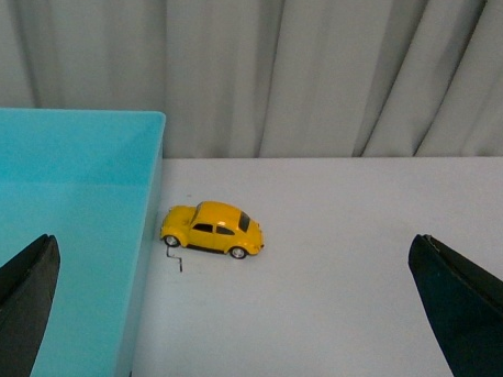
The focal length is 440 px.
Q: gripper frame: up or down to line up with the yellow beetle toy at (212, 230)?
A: down
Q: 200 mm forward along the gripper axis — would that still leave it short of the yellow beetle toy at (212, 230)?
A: yes
